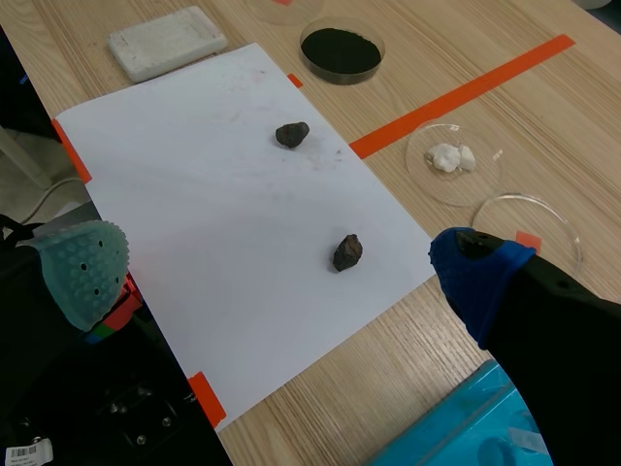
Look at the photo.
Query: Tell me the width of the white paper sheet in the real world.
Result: Somewhere near 21.3 cm.
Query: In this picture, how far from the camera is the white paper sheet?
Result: 31.1 cm or so.
